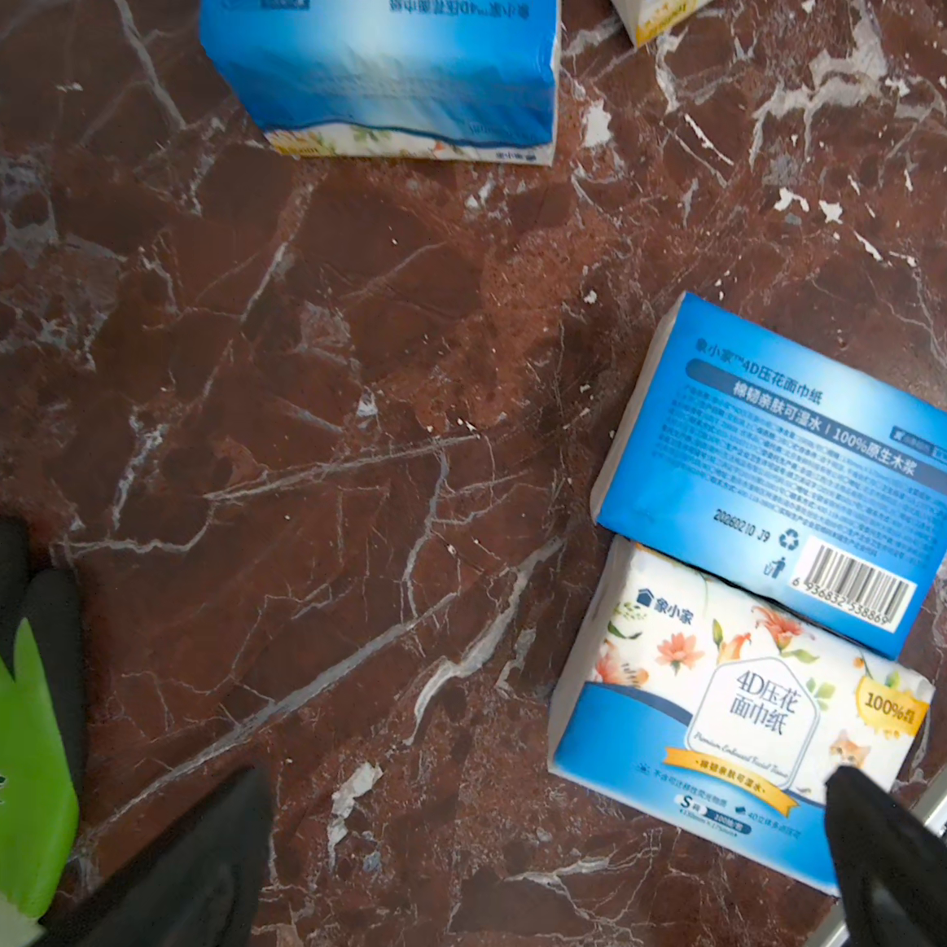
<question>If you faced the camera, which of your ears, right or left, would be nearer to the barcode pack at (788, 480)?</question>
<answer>left</answer>
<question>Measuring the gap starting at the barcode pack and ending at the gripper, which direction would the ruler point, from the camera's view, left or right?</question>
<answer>left</answer>
